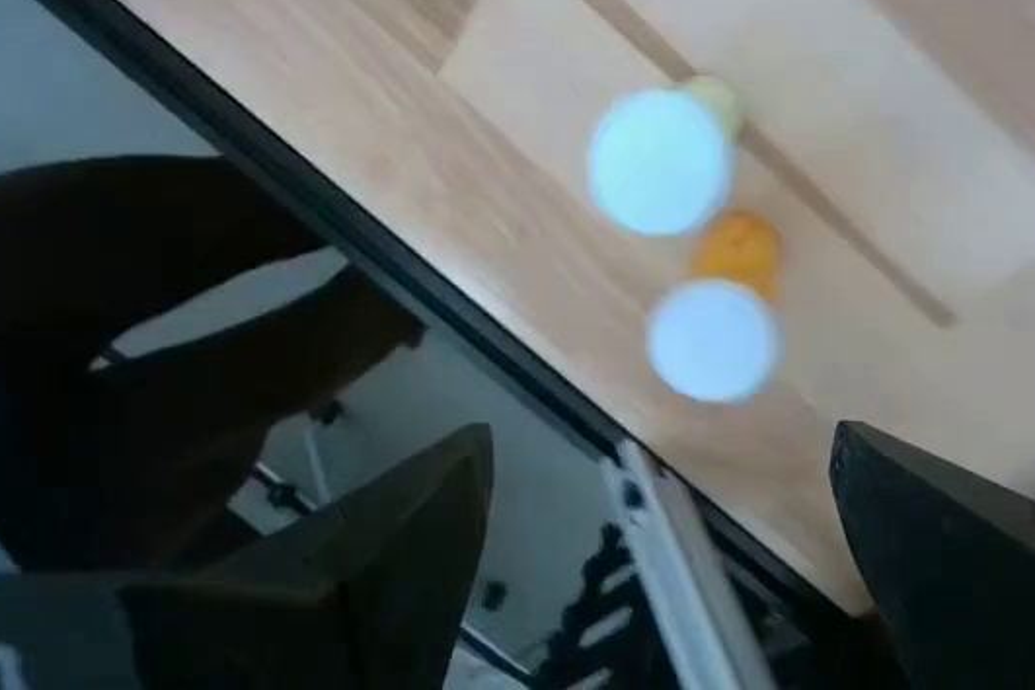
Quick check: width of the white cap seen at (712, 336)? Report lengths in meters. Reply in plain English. 0.025 meters or so.
